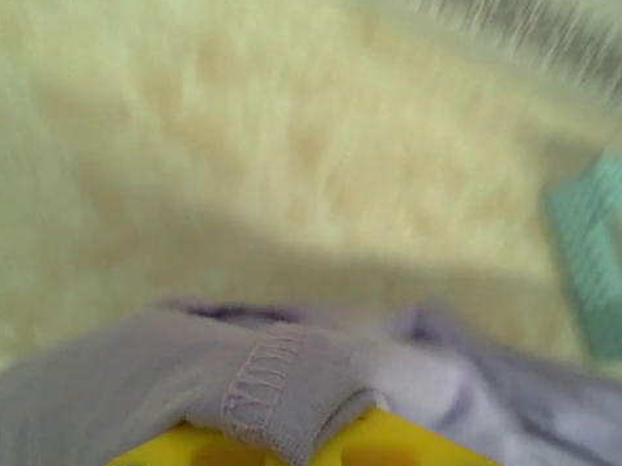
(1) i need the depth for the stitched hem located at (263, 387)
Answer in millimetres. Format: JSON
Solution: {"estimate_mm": 74}
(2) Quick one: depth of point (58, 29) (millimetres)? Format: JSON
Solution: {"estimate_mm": 384}
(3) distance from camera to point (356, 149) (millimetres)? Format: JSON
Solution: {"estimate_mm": 484}
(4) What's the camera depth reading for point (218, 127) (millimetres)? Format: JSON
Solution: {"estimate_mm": 420}
